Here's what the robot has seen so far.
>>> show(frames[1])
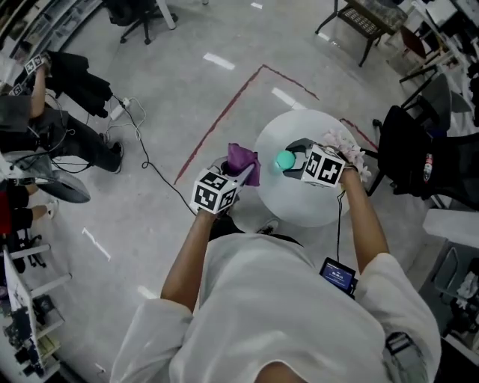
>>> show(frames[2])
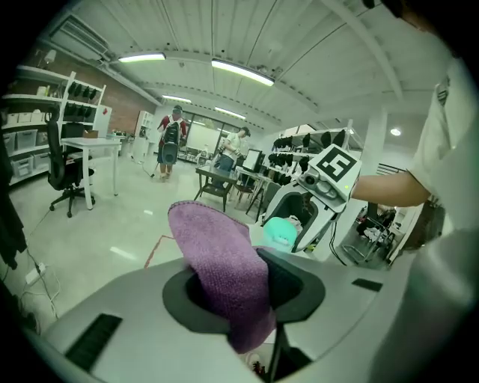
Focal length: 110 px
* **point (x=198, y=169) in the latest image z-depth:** 1.53 m
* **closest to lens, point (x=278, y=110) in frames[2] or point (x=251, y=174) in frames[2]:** point (x=251, y=174) in frames[2]
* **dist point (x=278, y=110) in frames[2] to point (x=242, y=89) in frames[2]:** 1.31 m
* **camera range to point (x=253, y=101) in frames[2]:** 3.07 m
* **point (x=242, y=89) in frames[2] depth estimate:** 2.56 m
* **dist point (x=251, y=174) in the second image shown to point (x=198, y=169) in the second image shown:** 1.19 m
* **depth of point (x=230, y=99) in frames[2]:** 3.31 m
